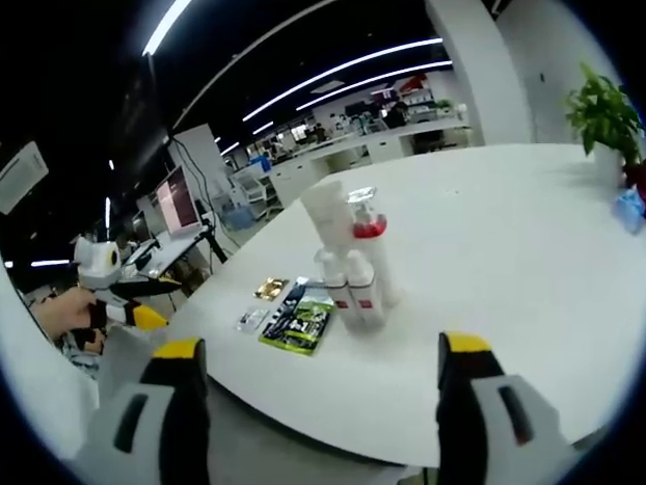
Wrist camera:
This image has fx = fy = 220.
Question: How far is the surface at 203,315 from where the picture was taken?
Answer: about 0.46 metres

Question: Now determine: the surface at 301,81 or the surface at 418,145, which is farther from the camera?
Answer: the surface at 301,81

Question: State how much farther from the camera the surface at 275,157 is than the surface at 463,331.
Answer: about 4.51 metres

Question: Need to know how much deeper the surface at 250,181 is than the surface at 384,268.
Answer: about 3.19 metres

